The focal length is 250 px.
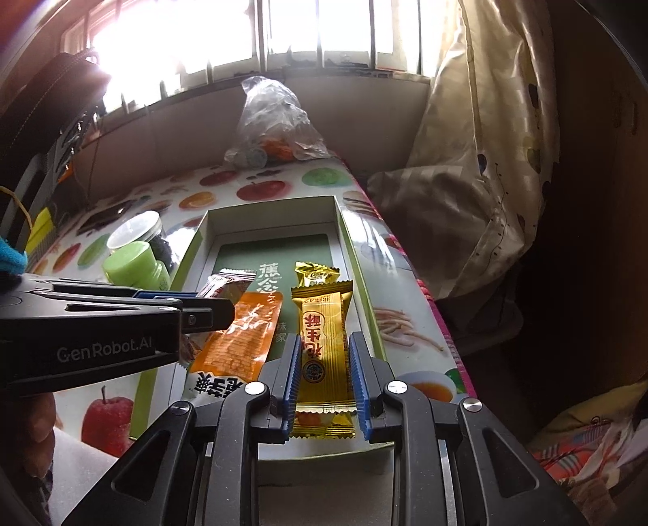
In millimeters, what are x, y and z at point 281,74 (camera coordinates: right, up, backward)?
(-101, 492, -458)

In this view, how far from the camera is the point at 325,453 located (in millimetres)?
113

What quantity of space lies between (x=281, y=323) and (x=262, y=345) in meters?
0.03

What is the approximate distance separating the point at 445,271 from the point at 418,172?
237mm

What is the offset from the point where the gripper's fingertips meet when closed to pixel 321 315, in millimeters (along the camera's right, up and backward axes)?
(-2, 15, -5)

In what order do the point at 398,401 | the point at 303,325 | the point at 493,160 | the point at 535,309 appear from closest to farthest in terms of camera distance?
the point at 398,401 → the point at 303,325 → the point at 493,160 → the point at 535,309

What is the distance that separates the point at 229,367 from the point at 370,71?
0.69m

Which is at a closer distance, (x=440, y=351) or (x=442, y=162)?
(x=440, y=351)

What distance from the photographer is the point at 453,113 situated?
1.535 ft

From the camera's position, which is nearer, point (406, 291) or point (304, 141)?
point (406, 291)

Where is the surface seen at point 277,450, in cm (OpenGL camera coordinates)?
(-2.6, -10.0, -11.5)

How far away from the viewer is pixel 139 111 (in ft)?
1.41

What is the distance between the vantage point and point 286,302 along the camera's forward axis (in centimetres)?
19.9

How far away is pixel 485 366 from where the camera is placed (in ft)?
1.87

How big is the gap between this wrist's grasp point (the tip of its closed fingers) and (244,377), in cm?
6.2

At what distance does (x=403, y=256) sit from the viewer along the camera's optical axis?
24.1 cm

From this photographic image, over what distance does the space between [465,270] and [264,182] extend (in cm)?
42.4

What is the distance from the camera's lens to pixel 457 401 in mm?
129

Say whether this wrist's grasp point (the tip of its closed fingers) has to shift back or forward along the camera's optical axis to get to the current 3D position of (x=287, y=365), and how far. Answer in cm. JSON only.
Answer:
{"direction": "back", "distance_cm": 3.5}

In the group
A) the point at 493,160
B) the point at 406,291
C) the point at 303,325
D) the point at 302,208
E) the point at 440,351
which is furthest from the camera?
the point at 493,160

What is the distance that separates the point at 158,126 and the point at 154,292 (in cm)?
64.1

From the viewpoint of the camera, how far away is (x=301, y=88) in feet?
1.59

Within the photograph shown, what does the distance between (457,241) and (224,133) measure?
61.0 centimetres

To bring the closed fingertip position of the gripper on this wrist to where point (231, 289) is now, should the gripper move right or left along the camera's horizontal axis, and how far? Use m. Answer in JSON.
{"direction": "left", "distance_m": 0.058}

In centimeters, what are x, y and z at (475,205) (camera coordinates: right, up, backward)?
(33.0, 15.1, -45.3)

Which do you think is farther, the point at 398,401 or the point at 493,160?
the point at 493,160

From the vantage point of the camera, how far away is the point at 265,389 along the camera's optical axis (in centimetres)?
7.8
